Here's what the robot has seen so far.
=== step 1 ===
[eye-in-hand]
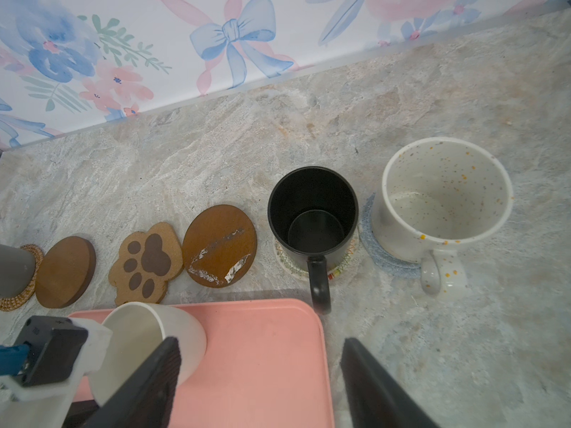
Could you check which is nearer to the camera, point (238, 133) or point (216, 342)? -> Looks like point (216, 342).
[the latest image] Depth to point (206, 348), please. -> It's roughly 29.3 centimetres from the lens.
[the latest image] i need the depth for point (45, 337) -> Maybe 15.1 centimetres.
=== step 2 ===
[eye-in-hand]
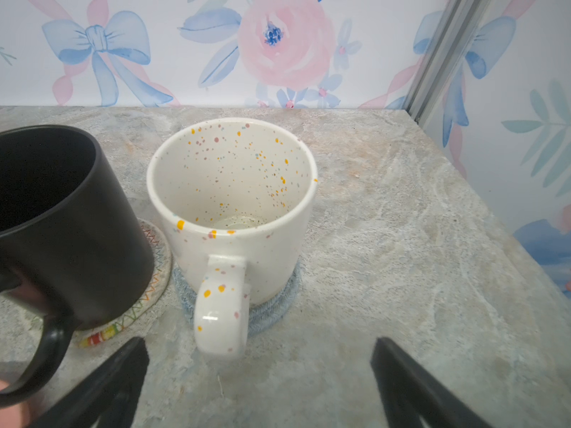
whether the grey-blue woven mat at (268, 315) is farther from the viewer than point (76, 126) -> no
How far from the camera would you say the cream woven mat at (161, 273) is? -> 18.6 centimetres from the camera.
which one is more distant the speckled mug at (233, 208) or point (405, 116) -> I'd go with point (405, 116).
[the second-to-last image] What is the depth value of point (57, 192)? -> It's 45.2 centimetres away.
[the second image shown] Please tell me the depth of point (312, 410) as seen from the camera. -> Looks like 14.7 centimetres.
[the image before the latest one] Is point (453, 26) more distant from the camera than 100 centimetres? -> no
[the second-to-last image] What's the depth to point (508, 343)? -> 25.3 centimetres or so.
